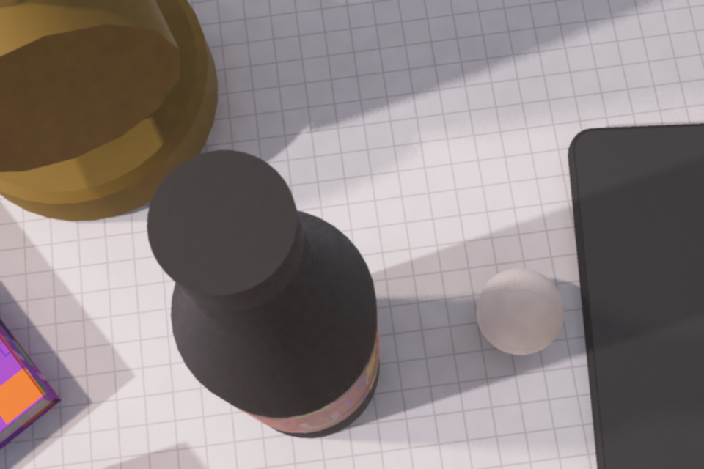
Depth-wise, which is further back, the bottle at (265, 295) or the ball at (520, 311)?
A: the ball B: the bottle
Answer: A
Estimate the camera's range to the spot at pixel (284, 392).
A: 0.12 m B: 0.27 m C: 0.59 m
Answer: B
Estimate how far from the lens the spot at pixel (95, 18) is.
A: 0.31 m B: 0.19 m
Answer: A
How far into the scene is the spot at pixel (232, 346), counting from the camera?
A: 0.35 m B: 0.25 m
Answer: B
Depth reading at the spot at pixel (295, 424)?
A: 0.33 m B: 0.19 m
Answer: A
